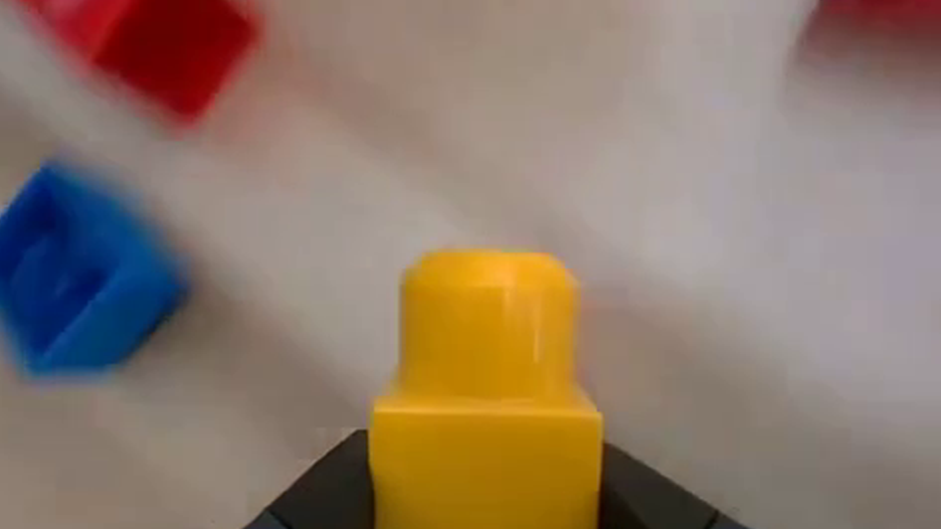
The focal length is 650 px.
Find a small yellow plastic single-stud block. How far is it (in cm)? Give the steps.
Position in the image: (488, 418)
Endpoints: (371, 454), (599, 466)
Size in the image = sqrt((599 - 371)^2 + (466 - 454)^2) = 228 px
Actual size ≈ 2.9 cm
Depth = focal length * actual size / size in the image = 650 * 2.9 / 228 = 8.3 cm
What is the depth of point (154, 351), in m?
0.143
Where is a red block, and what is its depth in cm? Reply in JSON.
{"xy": [160, 32], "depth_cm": 12.5}
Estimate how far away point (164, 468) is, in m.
0.141
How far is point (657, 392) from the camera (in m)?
0.111
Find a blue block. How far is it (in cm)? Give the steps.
Position in the image: (68, 271)
Endpoints: (3, 213), (136, 346)
Size in the image = sqrt((136 - 3)^2 + (346 - 213)^2) = 188 px
Actual size ≈ 3.7 cm
Depth = focal length * actual size / size in the image = 650 * 3.7 / 188 = 12.8 cm
